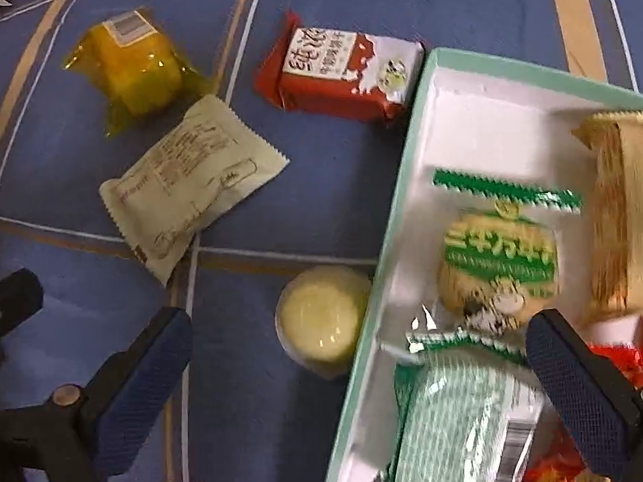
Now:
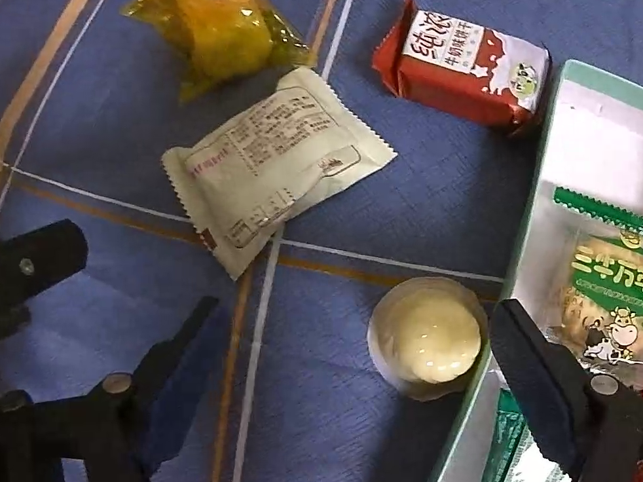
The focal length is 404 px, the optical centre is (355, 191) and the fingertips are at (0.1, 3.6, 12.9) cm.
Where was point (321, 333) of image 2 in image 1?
[237, 324]
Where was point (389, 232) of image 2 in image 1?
[285, 230]
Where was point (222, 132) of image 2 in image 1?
[143, 162]
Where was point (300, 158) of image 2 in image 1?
[203, 175]
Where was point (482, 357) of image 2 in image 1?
[363, 333]
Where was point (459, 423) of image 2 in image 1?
[355, 396]
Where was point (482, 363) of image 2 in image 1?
[365, 339]
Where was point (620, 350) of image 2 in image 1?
[504, 319]
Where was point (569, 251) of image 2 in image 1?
[444, 228]
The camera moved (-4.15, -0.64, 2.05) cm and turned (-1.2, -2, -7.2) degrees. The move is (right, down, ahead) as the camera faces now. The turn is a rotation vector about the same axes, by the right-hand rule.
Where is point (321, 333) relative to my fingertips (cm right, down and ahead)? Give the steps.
In image 1: (237, 324)
Lens distortion: too large to triangulate
Depth ~ 15.3 cm
Right of the camera ~ -1.4 cm
Down from the camera ~ 5.7 cm
Offset = (right, down, depth) - fingertips = (-1.4, 5.7, 15.3) - (0.1, 3.6, 12.9) = (-1.5, 2.1, 2.4) cm
Between the fingers? no
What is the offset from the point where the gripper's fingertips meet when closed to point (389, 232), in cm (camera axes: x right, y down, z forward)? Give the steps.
In image 1: (285, 230)
Lens distortion: small
Corrected for the turn = (285, 230) rotated by (1.2, 2, 7.2) degrees = (296, 213)
Shift in x = 296 - 389 = -93 px
Pixels from centre = 296 - 355 = -59 px
Depth = (focal length * move right - pixels from centre * move ahead) / shift = (404 * (-4.15) - (-59) * 2.05) / (-93) = (-1676.6 - (-120.95)) / (-93) = -1555.65 / (-93) = 16.7 cm
Right of the camera = (x - centre x) * depth / focal length = (389 - 355) * 16.7 / 404 = 1.4 cm
Down from the camera = (y - centre y) * depth / focal length = (232 - 191) * 16.7 / 404 = 1.7 cm
Offset = (right, down, depth) - fingertips = (1.4, 1.7, 16.7) - (0.1, 3.6, 12.9) = (1.3, -1.9, 3.8) cm
Between the fingers? no
